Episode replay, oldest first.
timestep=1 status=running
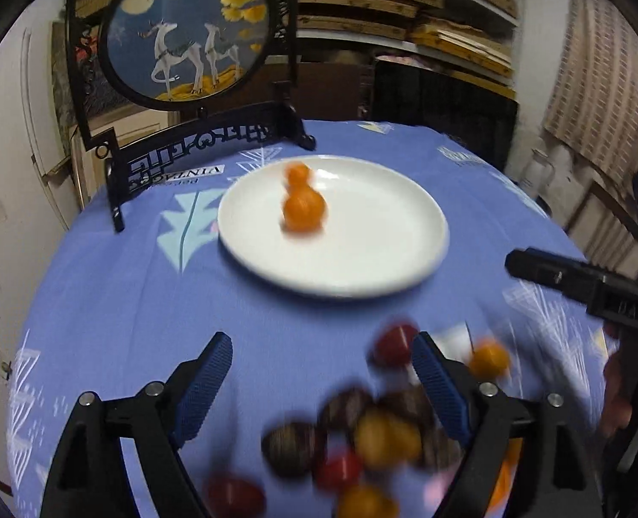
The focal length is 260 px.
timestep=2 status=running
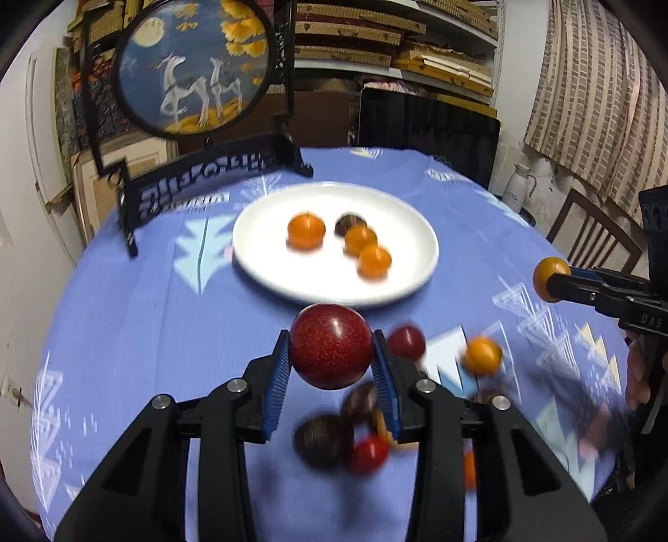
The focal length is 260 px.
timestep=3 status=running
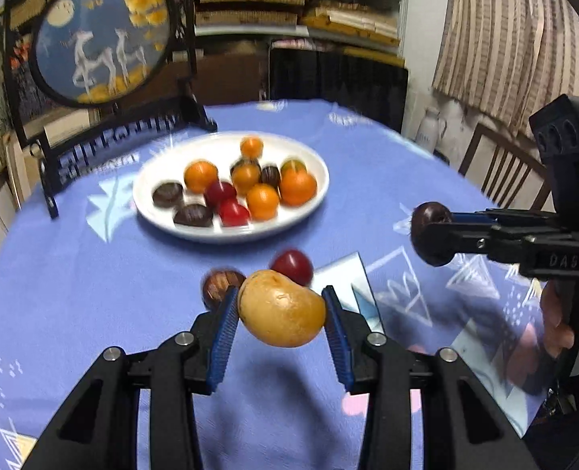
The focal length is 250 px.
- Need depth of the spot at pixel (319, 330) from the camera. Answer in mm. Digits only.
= 105
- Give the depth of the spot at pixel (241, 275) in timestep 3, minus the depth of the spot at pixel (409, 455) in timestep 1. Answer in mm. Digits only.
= 85
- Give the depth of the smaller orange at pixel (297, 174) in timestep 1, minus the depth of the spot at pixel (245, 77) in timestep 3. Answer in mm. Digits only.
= -737
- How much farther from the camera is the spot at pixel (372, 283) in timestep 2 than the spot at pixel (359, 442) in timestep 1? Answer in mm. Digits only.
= 159
